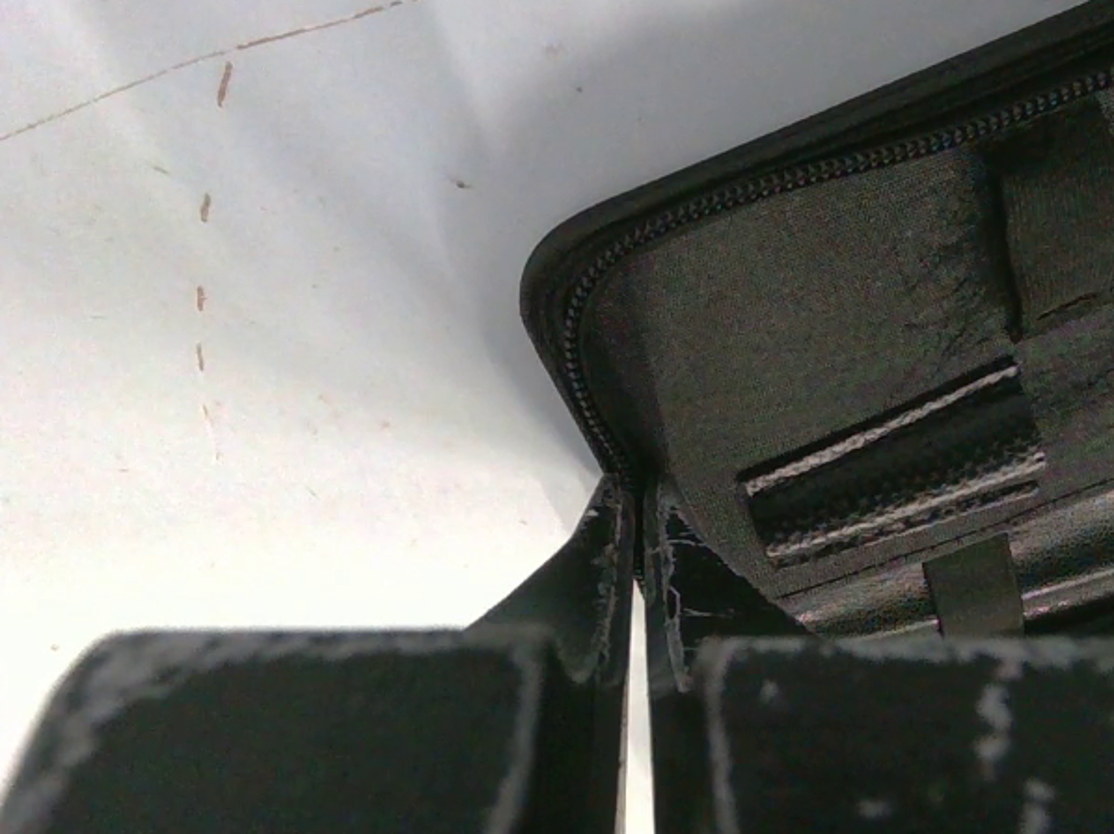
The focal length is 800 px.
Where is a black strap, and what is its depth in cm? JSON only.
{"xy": [969, 576], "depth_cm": 16.7}
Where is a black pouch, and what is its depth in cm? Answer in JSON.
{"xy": [991, 352], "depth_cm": 14.3}
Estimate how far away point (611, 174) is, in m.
0.125
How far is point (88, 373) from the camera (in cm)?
13.4
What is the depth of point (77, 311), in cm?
12.8
